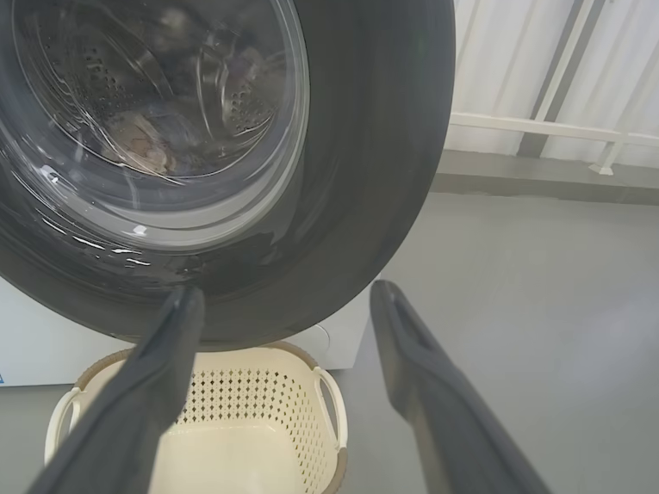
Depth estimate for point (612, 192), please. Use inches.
Close to 56.8 inches.
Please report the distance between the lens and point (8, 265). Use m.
Around 0.373 meters.
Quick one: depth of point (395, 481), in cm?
Close to 55.7 centimeters.
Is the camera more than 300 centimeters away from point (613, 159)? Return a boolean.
false
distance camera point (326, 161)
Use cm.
Estimated at 29.7 centimeters.
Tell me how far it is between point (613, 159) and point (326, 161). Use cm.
169.8 centimeters or so.
